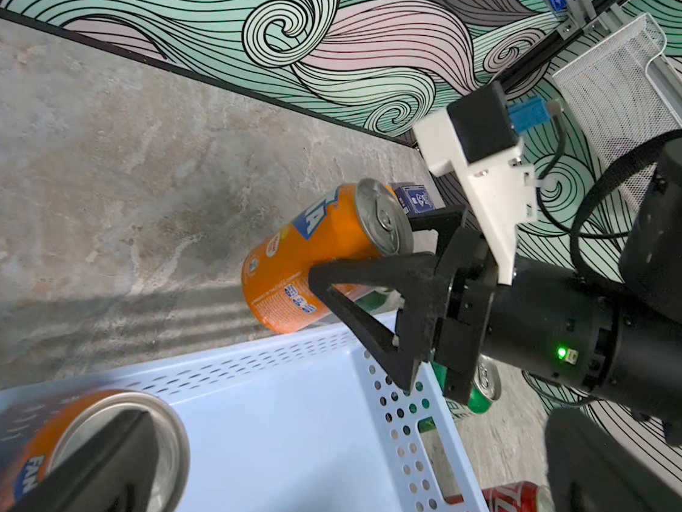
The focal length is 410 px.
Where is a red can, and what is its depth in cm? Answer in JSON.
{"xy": [520, 502], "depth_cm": 35.7}
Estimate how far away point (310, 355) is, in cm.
38.4
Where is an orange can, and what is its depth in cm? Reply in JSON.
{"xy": [354, 224], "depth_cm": 23.9}
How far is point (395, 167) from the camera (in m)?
0.760
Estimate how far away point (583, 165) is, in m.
0.747
